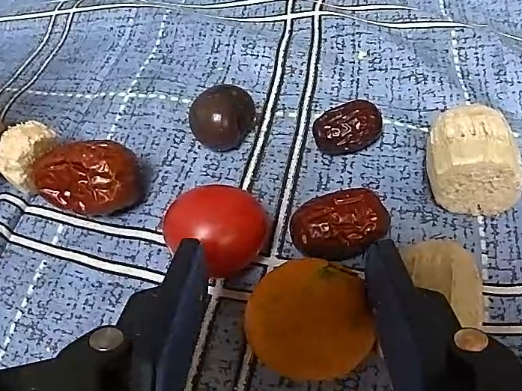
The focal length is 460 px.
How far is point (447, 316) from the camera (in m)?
0.080
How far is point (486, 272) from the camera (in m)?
0.139
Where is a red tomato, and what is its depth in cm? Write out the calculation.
Pixel: (216, 215)
Edges: (177, 199), (258, 253)
Size in pixels = sqrt((258 - 177)**2 + (253 - 199)**2) = 97 px
Actual size ~ 3.0 cm
Depth = focal length * actual size / size in pixels = 460 * 3.0 / 97 = 14.2 cm
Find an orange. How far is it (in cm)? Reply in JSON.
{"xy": [308, 320], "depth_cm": 10.3}
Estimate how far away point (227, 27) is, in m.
0.241
